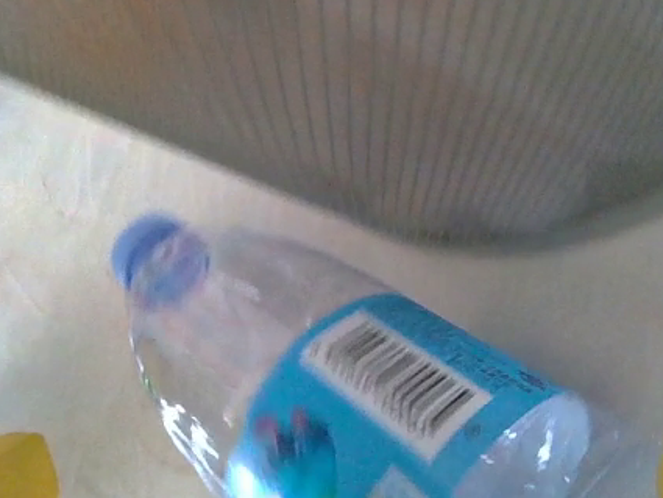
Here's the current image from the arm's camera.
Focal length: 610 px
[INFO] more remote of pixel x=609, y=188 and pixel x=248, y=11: pixel x=609, y=188
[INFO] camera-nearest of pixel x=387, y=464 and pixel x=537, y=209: pixel x=387, y=464
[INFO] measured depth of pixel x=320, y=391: 4.8 inches
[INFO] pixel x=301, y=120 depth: 4.3 inches
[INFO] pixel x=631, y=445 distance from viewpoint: 5.8 inches
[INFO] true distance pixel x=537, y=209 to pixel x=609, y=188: 0.7 inches
